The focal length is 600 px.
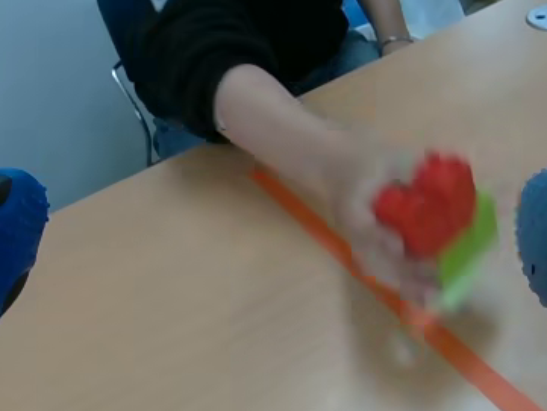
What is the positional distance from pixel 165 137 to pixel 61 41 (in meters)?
0.261

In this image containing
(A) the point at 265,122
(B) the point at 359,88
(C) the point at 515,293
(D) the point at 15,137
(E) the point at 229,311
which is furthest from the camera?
(D) the point at 15,137

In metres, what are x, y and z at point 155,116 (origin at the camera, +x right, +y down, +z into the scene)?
(-0.235, -0.178, 1.160)

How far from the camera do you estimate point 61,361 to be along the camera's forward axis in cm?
50.9

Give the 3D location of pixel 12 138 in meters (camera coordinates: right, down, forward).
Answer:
(-0.479, -0.122, 1.058)

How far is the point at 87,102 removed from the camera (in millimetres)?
1141

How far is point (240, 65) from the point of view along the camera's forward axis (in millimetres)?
611

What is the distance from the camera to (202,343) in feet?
1.630

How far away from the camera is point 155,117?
1181 millimetres

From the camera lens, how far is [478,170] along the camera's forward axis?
0.600m

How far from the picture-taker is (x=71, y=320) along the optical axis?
0.544 meters

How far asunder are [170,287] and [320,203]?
170 mm

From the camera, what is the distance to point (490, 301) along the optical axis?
1.566 feet

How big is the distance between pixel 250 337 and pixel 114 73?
2.692ft

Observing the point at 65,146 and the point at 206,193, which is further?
the point at 65,146

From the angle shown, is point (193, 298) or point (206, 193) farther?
point (206, 193)

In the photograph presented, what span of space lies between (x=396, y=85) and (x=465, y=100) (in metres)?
0.093

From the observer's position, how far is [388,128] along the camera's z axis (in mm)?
685

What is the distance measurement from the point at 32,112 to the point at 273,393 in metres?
0.823

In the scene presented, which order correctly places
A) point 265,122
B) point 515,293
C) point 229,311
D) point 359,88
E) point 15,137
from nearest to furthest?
1. point 515,293
2. point 229,311
3. point 265,122
4. point 359,88
5. point 15,137

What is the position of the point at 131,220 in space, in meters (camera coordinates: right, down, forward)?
(-0.156, 0.016, 0.644)

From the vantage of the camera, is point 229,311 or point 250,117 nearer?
point 229,311

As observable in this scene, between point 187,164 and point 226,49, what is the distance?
0.155 m
